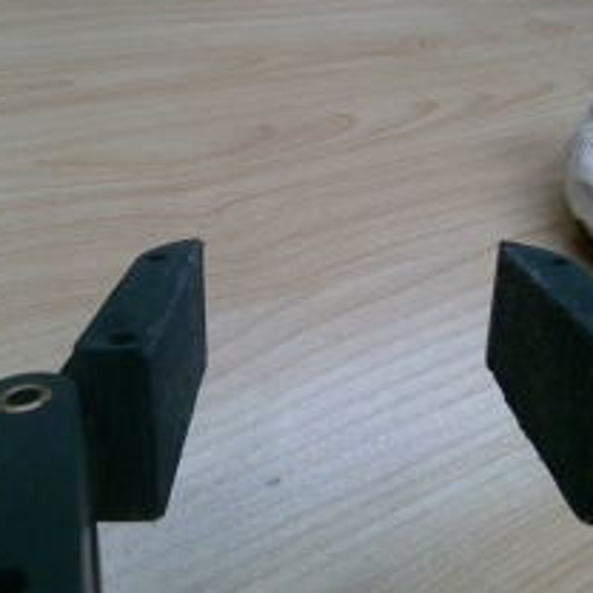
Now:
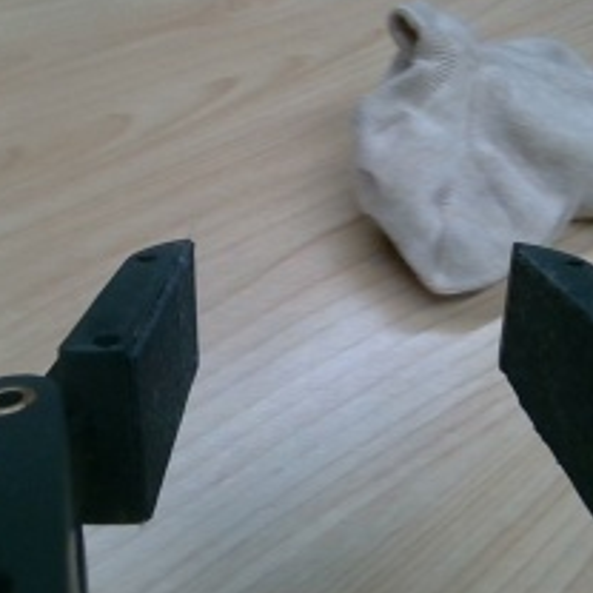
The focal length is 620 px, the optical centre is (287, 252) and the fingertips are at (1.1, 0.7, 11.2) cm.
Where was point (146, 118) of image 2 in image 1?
[368, 121]
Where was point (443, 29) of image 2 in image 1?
out of view
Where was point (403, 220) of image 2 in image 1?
out of view
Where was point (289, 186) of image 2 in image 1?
[493, 192]
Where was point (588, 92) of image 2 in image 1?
out of view
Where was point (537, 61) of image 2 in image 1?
out of view
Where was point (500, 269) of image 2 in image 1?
out of view
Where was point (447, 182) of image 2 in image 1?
out of view
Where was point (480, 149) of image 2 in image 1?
out of view
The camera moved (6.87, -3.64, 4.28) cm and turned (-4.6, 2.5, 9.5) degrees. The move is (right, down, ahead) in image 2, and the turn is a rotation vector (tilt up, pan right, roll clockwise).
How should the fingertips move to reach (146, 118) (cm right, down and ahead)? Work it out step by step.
Same point in image 1: (368, 121)
Lens distortion: small
With the camera's turn undone = (368, 121) rotated by (4.6, -2.5, -9.5) degrees = (315, 59)
Shift in x = 315 - 146 = 169 px
Pixels from centre = 315 - 287 = 28 px
Depth = (focal length * move right - pixels from centre * move ahead) / shift = (620 * 6.87 - 28 * 4.28) / 169 = (4259.4 - 119.84) / 169 = 4139.56 / 169 = 24.5 cm
Right of the camera = (x - centre x) * depth / focal length = (146 - 287) * 24.5 / 620 = -5.6 cm
Down from the camera = (y - centre y) * depth / focal length = (118 - 252) * 24.5 / 620 = -5.3 cm
Offset = (right, down, depth) - fingertips = (-5.6, -5.3, 24.5) - (1.1, 0.7, 11.2) = (-6.7, -6.0, 13.3) cm
Between the fingers? no
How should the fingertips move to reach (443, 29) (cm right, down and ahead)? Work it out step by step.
Same point in image 1: out of view, so can't triangulate
Depth ≈ 19.7 cm
Right of the camera = (x - centre x) * depth / focal length = (443 - 287) * 19.7 / 620 = 5.0 cm
Down from the camera = (y - centre y) * depth / focal length = (29 - 252) * 19.7 / 620 = -7.1 cm
Offset = (right, down, depth) - fingertips = (5.0, -7.1, 19.7) - (1.1, 0.7, 11.2) = (3.9, -7.8, 8.5) cm
Between the fingers? no
